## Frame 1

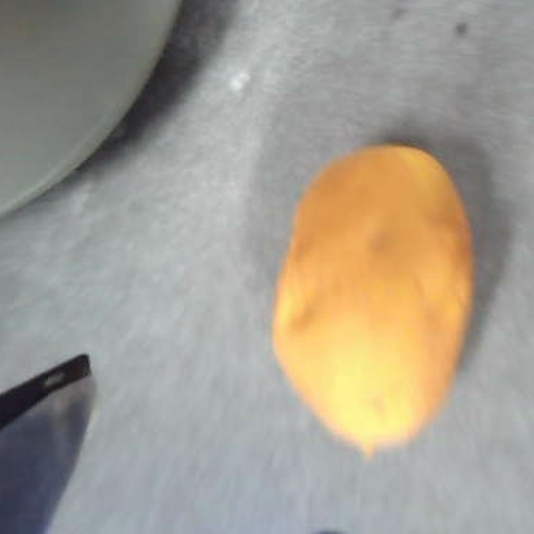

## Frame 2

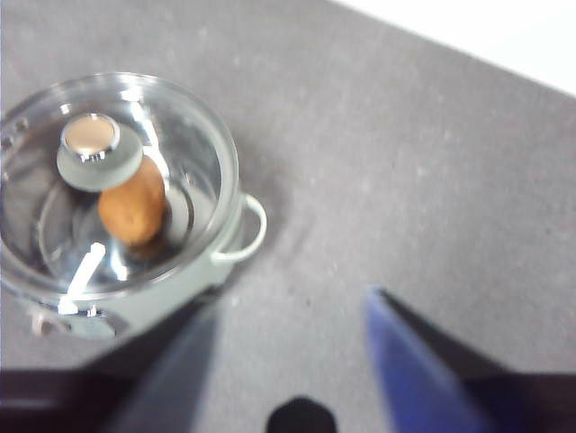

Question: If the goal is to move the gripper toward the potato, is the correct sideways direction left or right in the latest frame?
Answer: left

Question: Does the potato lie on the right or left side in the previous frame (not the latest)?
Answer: right

